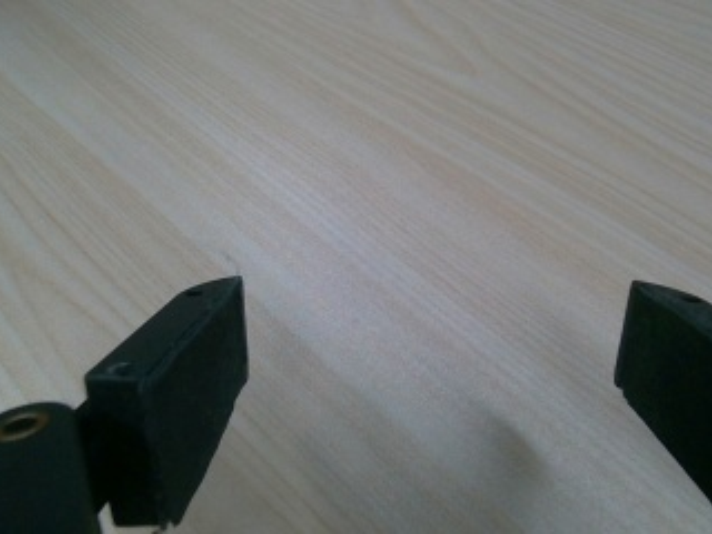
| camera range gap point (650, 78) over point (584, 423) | 80 mm |
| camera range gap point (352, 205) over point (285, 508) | 47 mm |
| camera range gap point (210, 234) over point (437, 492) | 36 mm |
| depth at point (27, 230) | 147 mm |
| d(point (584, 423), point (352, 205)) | 92 mm |
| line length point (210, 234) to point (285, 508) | 80 mm |
